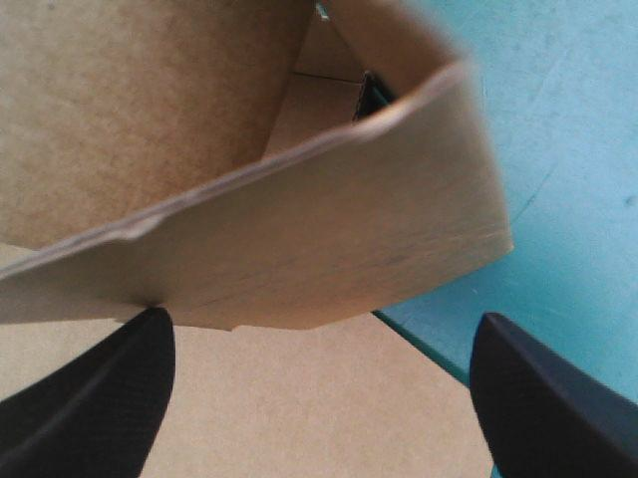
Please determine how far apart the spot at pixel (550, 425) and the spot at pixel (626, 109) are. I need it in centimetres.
around 16.9 centimetres
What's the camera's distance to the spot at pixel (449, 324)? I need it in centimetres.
around 22.8 centimetres
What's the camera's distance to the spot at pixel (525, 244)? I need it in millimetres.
around 218 millimetres
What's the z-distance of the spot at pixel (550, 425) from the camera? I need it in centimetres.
around 8.5 centimetres
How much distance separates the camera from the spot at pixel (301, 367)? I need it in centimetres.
around 25.3 centimetres
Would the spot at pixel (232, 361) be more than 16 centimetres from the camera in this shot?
yes
